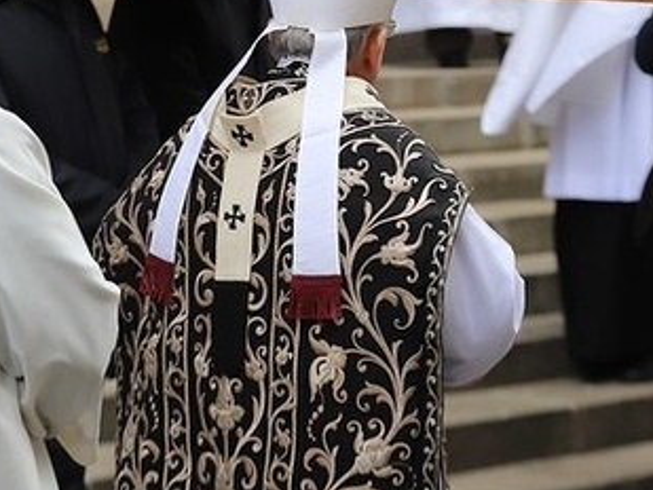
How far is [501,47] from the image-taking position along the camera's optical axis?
2254 cm

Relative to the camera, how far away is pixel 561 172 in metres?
18.5

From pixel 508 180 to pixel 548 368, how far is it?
81.9 inches

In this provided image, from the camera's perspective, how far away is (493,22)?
20.9 metres

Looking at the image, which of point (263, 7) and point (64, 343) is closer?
point (64, 343)

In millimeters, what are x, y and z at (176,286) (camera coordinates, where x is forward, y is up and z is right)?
(9516, -68, -247)

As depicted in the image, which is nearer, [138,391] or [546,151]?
[138,391]

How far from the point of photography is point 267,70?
9.69 meters

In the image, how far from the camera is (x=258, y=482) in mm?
9344

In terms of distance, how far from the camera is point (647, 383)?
18.6 m

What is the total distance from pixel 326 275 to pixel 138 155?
3.84 metres

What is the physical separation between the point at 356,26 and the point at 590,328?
8877mm

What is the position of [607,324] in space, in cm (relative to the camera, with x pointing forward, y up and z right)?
(1827, -25, 89)

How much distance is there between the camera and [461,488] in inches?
661

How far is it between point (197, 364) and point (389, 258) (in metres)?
0.46

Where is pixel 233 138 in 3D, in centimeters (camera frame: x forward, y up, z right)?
(951, 18, -15)

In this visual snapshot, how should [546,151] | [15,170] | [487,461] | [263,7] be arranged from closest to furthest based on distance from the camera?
[15,170], [263,7], [487,461], [546,151]

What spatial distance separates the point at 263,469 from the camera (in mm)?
9328

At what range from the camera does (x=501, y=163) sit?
20582 millimetres

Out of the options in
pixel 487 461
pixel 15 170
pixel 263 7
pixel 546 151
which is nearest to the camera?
pixel 15 170

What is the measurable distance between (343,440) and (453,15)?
1195 cm

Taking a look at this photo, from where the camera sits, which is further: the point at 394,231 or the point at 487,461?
the point at 487,461

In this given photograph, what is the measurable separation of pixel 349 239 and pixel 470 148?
11.7 meters
